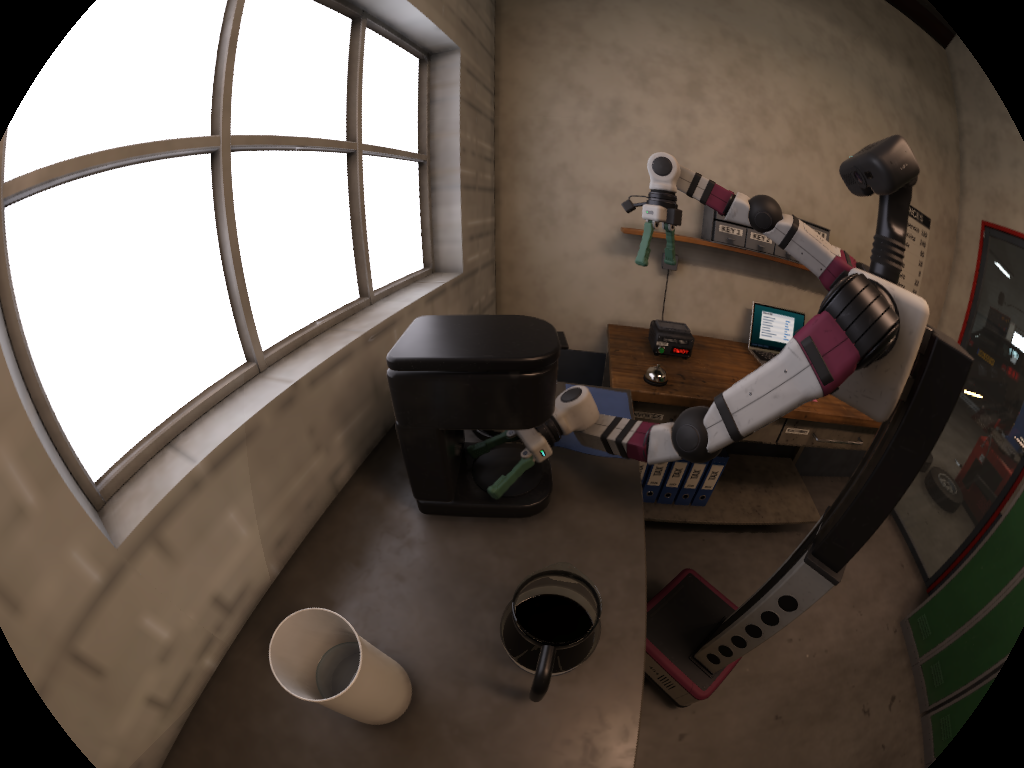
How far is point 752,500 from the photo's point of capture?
4.540ft

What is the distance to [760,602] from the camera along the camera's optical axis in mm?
546

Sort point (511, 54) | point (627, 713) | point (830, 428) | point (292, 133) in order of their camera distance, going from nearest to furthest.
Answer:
point (627, 713) → point (292, 133) → point (830, 428) → point (511, 54)

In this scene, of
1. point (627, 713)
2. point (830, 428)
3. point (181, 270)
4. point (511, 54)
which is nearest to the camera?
point (627, 713)

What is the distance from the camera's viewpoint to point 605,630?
0.388 meters

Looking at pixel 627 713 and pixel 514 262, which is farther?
pixel 514 262

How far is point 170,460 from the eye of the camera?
0.295 metres

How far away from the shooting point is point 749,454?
1714 mm

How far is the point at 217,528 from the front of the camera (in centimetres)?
32.1

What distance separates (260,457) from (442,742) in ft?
1.552

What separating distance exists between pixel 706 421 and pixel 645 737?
1.213 meters

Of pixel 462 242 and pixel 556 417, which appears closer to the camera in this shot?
pixel 556 417

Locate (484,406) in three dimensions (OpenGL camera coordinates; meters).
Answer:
(-0.037, -0.030, -0.457)

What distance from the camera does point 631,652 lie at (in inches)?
13.85

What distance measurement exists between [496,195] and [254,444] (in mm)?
1392

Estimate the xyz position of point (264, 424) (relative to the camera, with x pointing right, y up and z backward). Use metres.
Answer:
(-0.376, -0.062, -0.422)

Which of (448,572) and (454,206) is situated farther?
(454,206)

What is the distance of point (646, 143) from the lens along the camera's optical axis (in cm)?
111.5

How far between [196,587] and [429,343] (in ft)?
1.658

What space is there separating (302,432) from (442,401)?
280mm

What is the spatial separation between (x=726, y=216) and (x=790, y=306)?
1147 mm

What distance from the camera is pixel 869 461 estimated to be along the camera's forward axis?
0.353m

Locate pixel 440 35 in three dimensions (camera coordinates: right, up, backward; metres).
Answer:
(-0.220, 1.074, -0.640)
